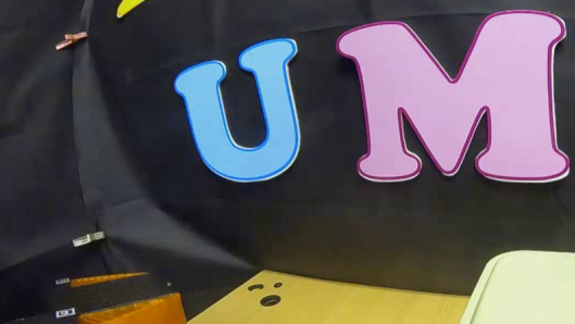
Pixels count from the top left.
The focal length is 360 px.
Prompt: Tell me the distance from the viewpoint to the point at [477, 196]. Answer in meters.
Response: It's roughly 0.495 m from the lens.

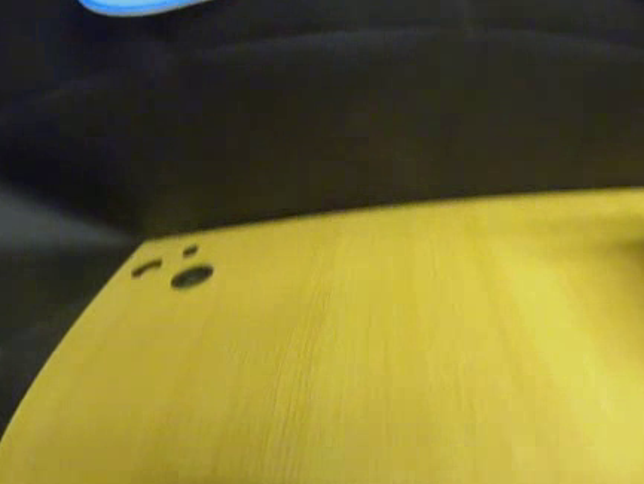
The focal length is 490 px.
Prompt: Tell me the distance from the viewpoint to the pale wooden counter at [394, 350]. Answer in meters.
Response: It's roughly 0.373 m from the lens.

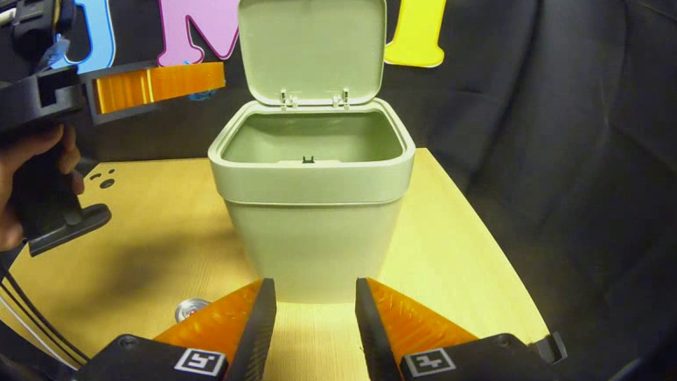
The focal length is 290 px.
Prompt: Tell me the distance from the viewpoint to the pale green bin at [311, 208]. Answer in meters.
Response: It's roughly 0.263 m from the lens.

